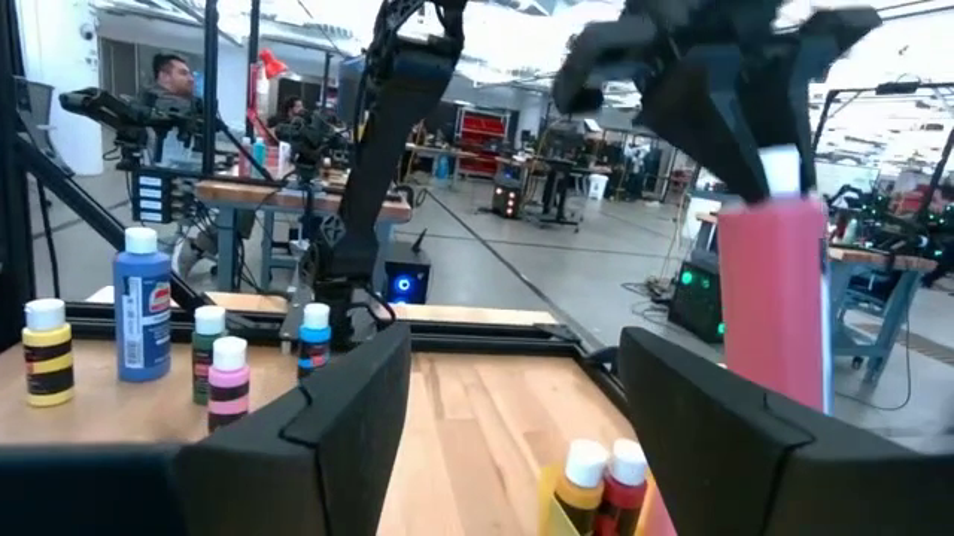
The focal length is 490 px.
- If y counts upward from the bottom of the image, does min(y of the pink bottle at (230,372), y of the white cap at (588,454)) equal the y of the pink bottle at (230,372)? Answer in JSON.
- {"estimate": "no"}
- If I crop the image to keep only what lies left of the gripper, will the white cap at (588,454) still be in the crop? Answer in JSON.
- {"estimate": "no"}
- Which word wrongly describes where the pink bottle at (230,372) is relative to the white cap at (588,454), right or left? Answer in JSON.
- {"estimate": "right"}
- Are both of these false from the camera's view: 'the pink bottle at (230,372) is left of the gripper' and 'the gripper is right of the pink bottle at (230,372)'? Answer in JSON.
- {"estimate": "no"}
